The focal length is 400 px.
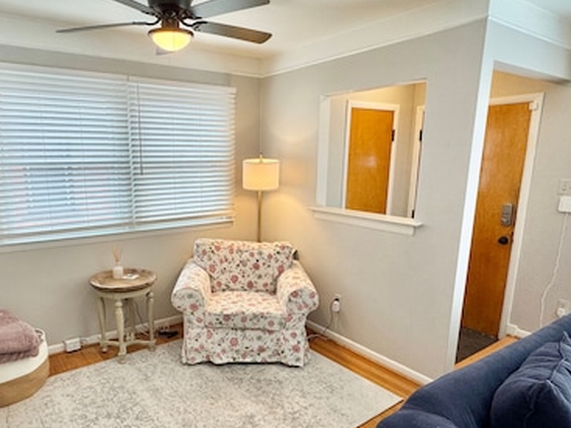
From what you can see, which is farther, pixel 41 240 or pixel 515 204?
pixel 515 204

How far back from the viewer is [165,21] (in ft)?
7.05

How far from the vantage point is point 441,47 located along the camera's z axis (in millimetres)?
2688

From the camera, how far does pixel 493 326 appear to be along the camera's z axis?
3.83 metres

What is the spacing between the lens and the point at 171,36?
2060 millimetres

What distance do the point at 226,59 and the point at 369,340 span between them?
8.95 ft

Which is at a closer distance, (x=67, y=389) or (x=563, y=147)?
(x=67, y=389)

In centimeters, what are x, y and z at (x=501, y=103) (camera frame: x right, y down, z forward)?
(176, -91, 373)

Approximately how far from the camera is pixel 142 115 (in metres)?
3.21

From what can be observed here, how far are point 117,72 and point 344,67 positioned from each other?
1770 mm

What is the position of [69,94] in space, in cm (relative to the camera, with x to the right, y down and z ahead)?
(-162, -89, 281)

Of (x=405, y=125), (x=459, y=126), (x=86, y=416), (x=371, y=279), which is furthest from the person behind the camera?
(x=405, y=125)

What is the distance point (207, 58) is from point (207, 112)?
0.46 metres

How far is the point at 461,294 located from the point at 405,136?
2.06 meters

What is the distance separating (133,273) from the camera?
310cm

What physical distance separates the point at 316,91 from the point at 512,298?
246 centimetres

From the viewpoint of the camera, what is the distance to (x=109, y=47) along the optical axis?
9.79 feet

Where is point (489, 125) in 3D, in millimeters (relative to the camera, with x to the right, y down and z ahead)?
(1734, -757, 3866)

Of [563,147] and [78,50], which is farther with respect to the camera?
[563,147]

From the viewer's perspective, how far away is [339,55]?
324 centimetres

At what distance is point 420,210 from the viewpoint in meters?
2.85

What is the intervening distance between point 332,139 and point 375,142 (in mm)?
705

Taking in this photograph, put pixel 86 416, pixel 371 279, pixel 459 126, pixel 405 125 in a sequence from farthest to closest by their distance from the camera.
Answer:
1. pixel 405 125
2. pixel 371 279
3. pixel 459 126
4. pixel 86 416
